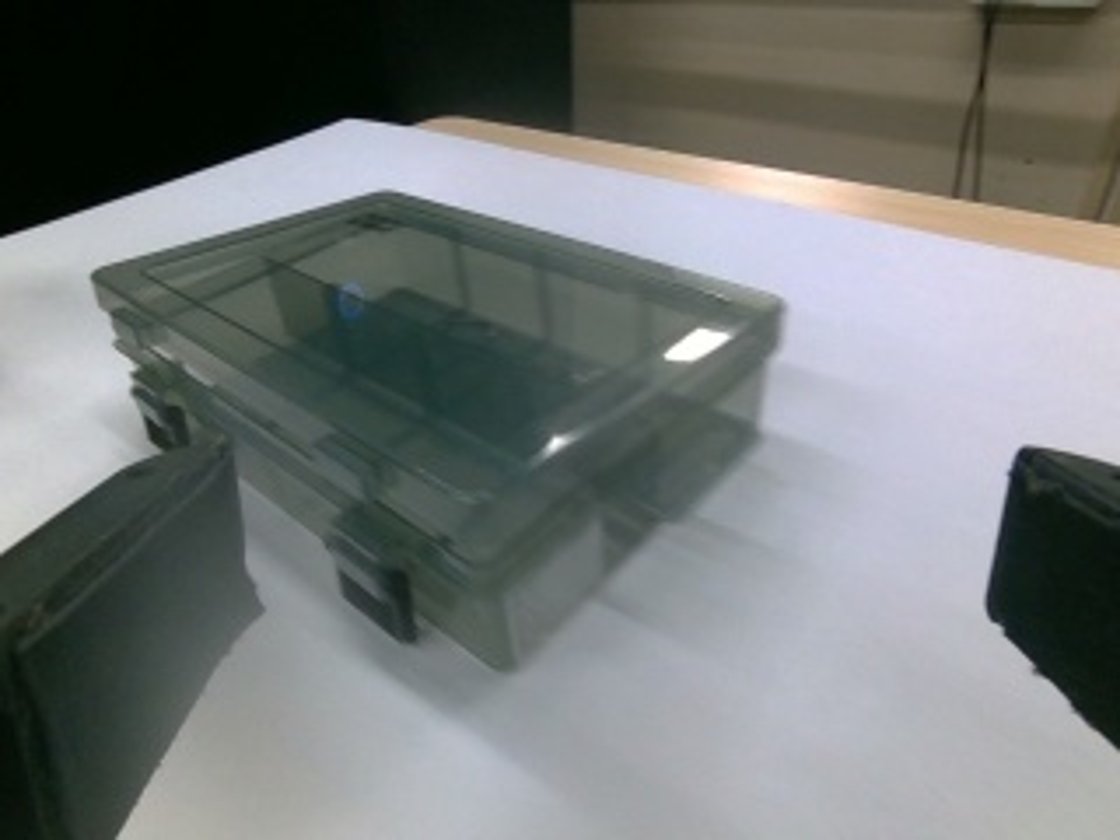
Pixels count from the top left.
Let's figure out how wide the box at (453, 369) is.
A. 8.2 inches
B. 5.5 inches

A.

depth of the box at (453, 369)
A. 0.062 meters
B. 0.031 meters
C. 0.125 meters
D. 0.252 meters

D.

